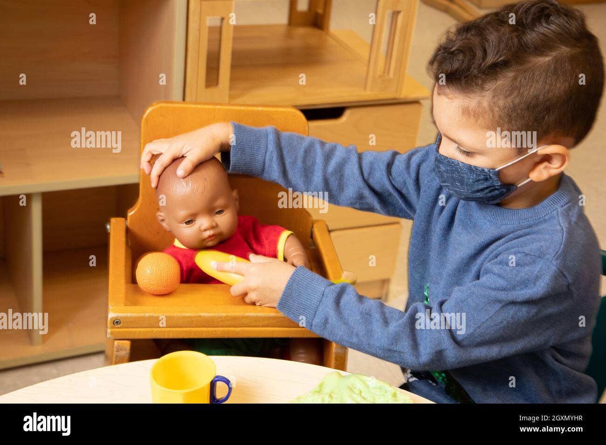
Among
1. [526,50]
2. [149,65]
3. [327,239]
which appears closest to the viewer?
[526,50]

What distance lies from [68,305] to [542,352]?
1343 mm

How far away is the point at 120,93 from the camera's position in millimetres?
2012

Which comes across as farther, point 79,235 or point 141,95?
point 79,235

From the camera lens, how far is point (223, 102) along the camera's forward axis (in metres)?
1.70

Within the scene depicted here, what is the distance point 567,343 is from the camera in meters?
1.11

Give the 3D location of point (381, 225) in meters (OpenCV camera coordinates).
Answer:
(0.23, 0.01, 2.13)

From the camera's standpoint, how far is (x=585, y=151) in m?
3.24

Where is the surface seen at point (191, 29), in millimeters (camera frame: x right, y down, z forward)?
(-247, -429, 1573)

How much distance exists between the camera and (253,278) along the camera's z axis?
1105 millimetres

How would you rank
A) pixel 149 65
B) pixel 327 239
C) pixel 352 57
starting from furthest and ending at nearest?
pixel 352 57, pixel 149 65, pixel 327 239

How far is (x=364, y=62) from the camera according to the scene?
6.73ft

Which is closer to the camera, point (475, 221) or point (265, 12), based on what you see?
point (475, 221)

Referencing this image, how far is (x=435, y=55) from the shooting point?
1053 mm

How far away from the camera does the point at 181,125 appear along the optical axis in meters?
1.28

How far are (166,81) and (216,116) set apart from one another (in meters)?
0.42

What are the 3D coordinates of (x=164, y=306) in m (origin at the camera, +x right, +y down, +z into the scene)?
(-0.22, 0.13, 1.12)

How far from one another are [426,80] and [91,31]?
1906mm

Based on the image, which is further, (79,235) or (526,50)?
(79,235)

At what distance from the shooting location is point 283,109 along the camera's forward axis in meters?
1.33

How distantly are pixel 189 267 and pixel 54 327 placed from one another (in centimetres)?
79

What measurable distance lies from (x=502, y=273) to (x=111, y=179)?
996 millimetres

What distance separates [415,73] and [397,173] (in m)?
2.27
